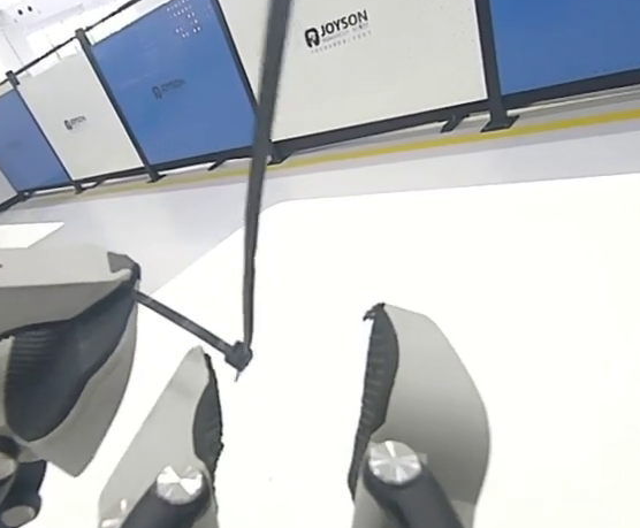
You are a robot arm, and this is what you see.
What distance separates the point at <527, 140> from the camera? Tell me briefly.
Looks like 2.03m.

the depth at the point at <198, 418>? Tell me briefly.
Depth: 0.10m.

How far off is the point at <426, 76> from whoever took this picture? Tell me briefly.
About 2.20m from the camera.

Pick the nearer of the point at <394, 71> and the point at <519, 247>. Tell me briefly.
the point at <519, 247>

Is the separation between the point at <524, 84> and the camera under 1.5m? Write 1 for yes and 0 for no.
0

